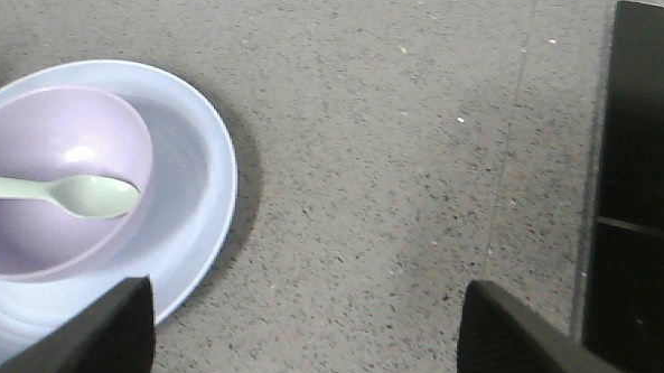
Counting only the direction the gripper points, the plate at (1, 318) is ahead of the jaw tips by 193 millimetres.
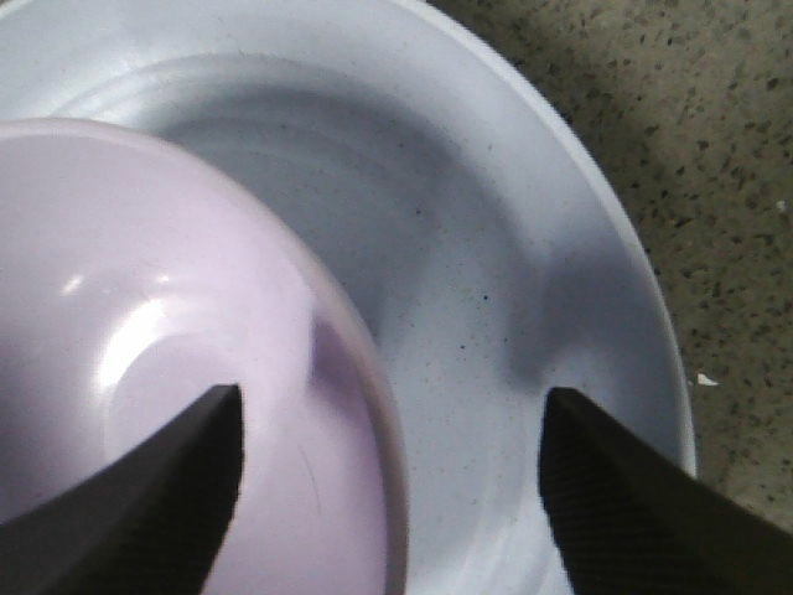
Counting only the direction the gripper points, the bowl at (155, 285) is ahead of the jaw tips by 39 millimetres.
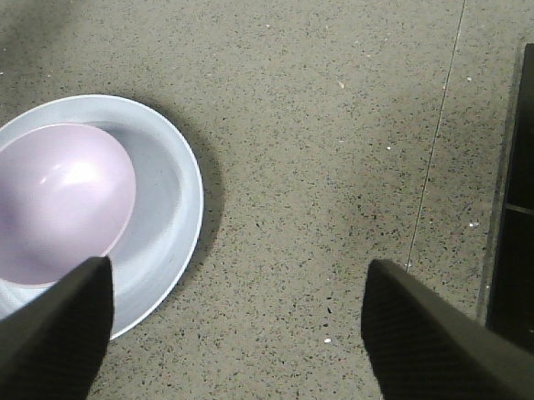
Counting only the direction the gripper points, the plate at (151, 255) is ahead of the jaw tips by 224 millimetres.
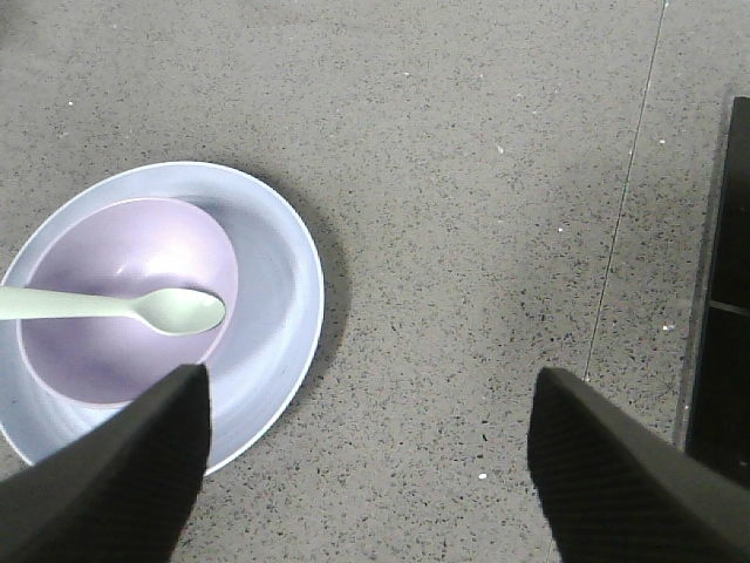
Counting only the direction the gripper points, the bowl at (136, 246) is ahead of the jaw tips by 271 millimetres.
